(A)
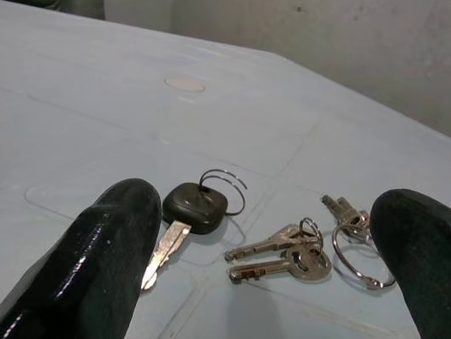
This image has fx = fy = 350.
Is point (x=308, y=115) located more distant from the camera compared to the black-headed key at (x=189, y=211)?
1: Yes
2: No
1
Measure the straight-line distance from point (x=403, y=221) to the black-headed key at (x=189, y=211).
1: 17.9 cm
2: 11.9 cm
2
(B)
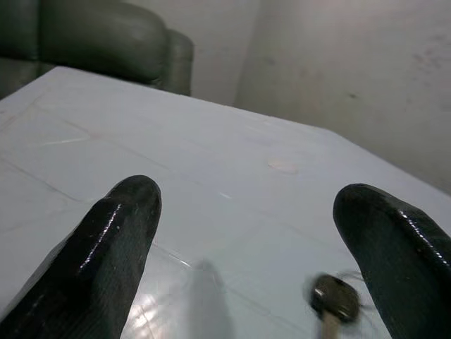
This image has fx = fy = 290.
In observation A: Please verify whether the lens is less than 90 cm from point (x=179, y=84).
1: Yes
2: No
1
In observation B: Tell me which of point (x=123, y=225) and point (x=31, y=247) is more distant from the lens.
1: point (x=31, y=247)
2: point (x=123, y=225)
1
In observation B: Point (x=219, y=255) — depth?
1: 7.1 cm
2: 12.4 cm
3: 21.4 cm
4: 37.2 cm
3
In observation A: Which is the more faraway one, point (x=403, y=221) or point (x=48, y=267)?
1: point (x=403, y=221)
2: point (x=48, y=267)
1
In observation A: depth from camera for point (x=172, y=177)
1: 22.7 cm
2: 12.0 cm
1
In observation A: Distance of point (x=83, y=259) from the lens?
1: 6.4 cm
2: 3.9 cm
1
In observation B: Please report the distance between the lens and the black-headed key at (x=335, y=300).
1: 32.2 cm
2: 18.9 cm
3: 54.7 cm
2
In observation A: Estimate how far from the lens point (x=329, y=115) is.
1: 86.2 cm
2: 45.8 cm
2
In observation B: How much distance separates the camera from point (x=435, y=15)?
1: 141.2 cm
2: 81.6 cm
2
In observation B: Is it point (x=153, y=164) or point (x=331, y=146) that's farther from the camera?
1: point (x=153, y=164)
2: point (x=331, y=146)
2
